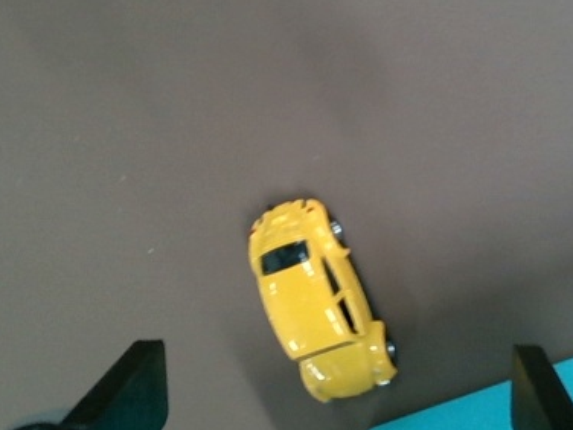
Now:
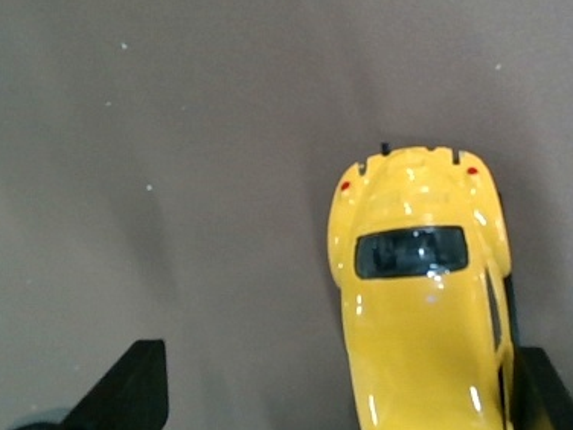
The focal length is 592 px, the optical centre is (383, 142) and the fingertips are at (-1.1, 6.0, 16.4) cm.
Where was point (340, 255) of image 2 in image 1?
[255, 266]
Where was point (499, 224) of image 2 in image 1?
[329, 232]
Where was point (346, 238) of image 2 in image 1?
[256, 257]
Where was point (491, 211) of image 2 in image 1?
[324, 226]
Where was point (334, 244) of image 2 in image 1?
[252, 261]
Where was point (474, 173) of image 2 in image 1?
[312, 209]
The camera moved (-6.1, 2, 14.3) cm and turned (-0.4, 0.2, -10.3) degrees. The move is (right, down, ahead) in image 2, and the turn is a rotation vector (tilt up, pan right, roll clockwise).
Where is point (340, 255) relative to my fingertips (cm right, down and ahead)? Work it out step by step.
Match in image 1: (255, 266)
Lens distortion: small
Corrected for the turn = (255, 266) rotated by (0.4, -0.2, 10.3) degrees = (233, 237)
Shift in x = 233 - 340 = -107 px
Pixels from centre = 233 - 383 = -150 px
Depth = (focal length * move right - pixels from centre * move ahead) / shift = (592 * (-6.1) - (-150) * 14.3) / (-107) = (-3611.2 - (-2145)) / (-107) = -1466.2 / (-107) = 13.7 cm
Right of the camera = (x - centre x) * depth / focal length = (340 - 383) * 13.7 / 592 = -1.0 cm
Down from the camera = (y - centre y) * depth / focal length = (255 - 142) * 13.7 / 592 = 2.6 cm
From the fingertips = (right, down, depth) - fingertips = (-1.0, 2.6, 13.7) - (-1.1, 6.0, 16.4) = (0.1, -3.4, -2.7) cm
Between the fingers? no
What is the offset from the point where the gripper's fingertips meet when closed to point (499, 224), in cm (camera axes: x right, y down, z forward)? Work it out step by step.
Match in image 1: (329, 232)
Lens distortion: small
Corrected for the turn = (329, 232) rotated by (0.4, -0.2, 10.3) degrees = (312, 217)
Shift in x = 312 - 499 = -187 px
Pixels from centre = 312 - 383 = -71 px
Depth = (focal length * move right - pixels from centre * move ahead) / shift = (592 * (-6.1) - (-71) * 14.3) / (-187) = (-3611.2 - (-1015.3)) / (-187) = -2595.9 / (-187) = 13.9 cm
Right of the camera = (x - centre x) * depth / focal length = (499 - 383) * 13.9 / 592 = 2.7 cm
Down from the camera = (y - centre y) * depth / focal length = (224 - 142) * 13.9 / 592 = 1.9 cm
From the fingertips = (right, down, depth) - fingertips = (2.7, 1.9, 13.9) - (-1.1, 6.0, 16.4) = (3.8, -4.1, -2.5) cm
Between the fingers? no
